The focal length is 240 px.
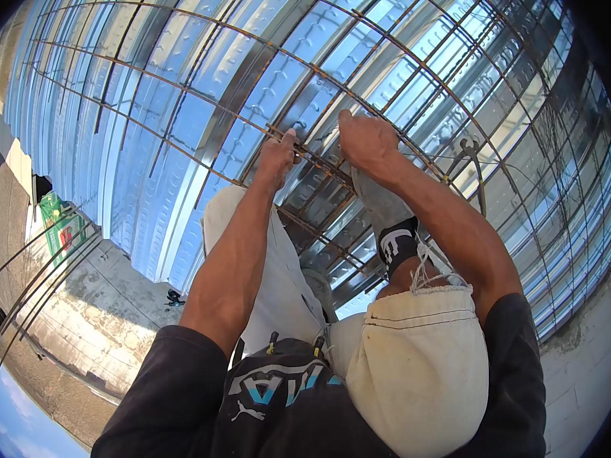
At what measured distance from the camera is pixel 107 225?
70.0cm

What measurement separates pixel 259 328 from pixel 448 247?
33.4cm

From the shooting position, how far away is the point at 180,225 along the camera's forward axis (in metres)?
0.642

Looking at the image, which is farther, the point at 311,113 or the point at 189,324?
the point at 311,113

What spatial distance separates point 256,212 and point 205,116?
280mm

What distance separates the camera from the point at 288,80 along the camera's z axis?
0.430 m

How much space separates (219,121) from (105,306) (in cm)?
601.5

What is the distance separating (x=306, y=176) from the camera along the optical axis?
539 millimetres

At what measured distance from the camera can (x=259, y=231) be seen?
1.116 feet

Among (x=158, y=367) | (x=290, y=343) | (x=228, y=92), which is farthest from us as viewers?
(x=228, y=92)

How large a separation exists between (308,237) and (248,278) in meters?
0.315

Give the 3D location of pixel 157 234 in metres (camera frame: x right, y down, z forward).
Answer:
(-0.469, 0.014, 0.638)

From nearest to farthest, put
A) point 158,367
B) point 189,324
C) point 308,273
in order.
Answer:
point 158,367 < point 189,324 < point 308,273

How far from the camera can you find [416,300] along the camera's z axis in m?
0.141

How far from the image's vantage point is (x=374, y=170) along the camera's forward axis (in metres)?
0.312

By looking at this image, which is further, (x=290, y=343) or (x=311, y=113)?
(x=311, y=113)

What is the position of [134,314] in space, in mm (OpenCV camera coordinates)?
(-3910, 1937, 4072)

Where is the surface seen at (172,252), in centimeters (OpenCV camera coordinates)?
(-45.5, 7.8, 71.0)

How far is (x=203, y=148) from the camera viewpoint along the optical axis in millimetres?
499

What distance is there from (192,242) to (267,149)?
0.467 meters

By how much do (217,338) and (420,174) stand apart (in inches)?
12.62

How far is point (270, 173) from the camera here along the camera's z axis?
378mm

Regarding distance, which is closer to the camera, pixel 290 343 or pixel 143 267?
pixel 290 343
